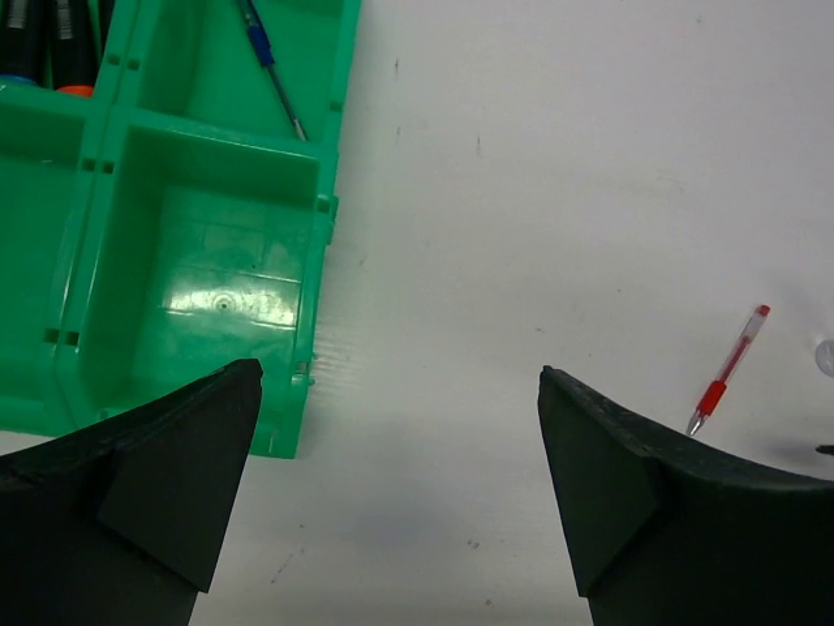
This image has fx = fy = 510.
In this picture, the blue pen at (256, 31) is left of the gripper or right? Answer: Left.
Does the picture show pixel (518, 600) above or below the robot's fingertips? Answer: Below.
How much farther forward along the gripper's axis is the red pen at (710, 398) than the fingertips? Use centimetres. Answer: Approximately 12.7 centimetres.
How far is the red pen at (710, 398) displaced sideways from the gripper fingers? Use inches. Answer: 9.4 inches to the right.
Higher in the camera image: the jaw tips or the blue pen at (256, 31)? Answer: The blue pen at (256, 31).
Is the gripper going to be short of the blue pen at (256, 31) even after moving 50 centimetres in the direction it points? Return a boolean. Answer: False
